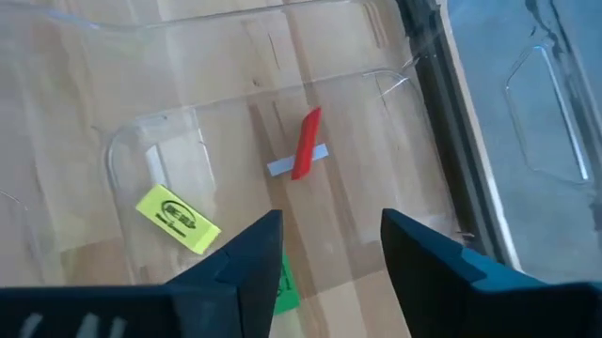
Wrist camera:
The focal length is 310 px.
Input: After a horizontal mirror of the image, is the red eraser at column 306, row 142 found to the left or right of the yellow eraser at column 177, row 219?
A) left B) right
Output: A
Input: If the left half of the photo were blacked out, could you still see the yellow eraser at column 177, row 219?
A) no B) yes
Output: A
